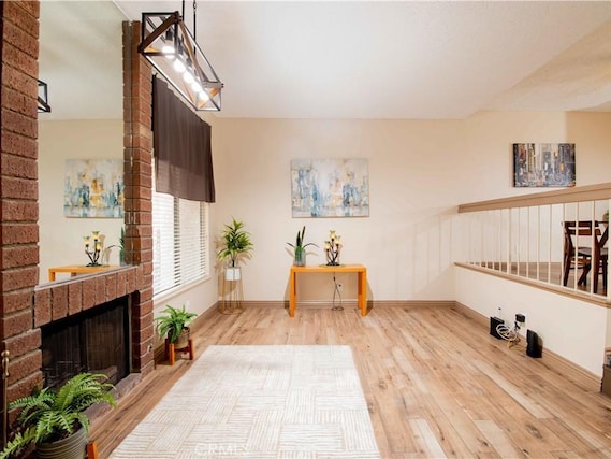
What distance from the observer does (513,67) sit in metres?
3.10

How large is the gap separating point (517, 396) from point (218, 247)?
3972 mm

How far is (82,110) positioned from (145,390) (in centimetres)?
206

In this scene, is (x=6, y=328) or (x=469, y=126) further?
(x=469, y=126)

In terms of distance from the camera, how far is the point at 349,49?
286cm

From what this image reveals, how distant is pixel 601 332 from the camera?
2.26 meters

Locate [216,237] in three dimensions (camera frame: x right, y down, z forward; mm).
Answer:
(-1335, 114, 4783)

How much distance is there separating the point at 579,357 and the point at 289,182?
3.89m

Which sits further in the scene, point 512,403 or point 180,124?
point 180,124

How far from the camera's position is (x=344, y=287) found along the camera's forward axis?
4872 mm

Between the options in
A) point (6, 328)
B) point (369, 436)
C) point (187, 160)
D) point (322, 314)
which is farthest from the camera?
point (322, 314)

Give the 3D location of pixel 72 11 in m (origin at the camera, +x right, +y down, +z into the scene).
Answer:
(-1.46, -1.37, 2.03)

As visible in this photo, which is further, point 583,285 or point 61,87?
point 583,285

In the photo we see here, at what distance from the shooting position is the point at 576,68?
3.43m

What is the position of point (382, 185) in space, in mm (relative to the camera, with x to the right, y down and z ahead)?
(1213, -687, 4834)

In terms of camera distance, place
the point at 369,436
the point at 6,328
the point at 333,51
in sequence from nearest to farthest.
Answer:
1. the point at 6,328
2. the point at 369,436
3. the point at 333,51

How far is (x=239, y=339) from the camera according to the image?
11.8 ft

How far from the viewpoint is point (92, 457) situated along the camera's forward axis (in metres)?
1.65

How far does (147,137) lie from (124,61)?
1.90 feet

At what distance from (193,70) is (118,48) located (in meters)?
0.85

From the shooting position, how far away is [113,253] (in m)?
2.44

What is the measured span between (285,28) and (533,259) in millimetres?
4693

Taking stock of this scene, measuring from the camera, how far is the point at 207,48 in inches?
113
